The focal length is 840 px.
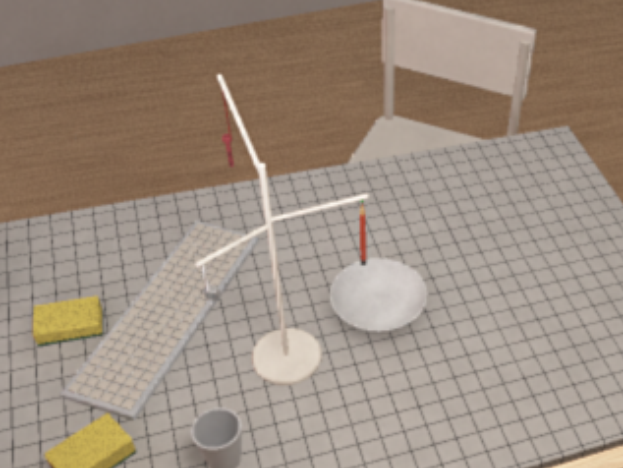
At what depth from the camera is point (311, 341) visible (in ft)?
4.86

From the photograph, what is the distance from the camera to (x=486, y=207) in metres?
1.72

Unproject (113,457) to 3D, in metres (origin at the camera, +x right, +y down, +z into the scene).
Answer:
(-0.291, 0.339, 1.331)

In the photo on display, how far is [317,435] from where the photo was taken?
4.461 ft

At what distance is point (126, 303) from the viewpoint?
5.211ft

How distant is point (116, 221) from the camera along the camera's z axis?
1744 millimetres

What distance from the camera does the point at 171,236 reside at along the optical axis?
5.594 ft

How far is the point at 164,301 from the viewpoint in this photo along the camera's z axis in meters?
1.56

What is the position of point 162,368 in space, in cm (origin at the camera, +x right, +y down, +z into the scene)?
(-24.0, 22.7, 146.1)

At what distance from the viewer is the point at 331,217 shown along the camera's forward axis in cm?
172.3
